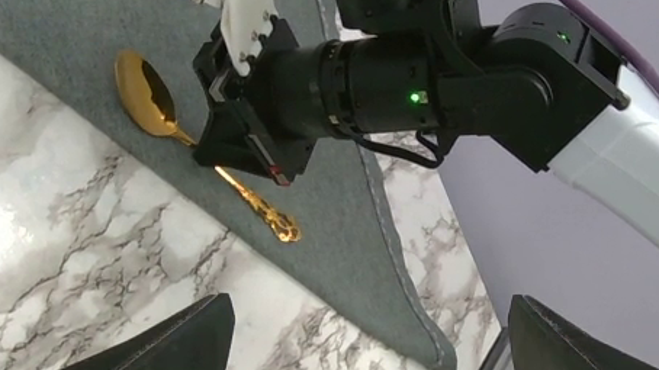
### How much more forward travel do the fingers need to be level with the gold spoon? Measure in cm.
23.8 cm

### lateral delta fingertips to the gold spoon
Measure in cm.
Left 16.2 cm

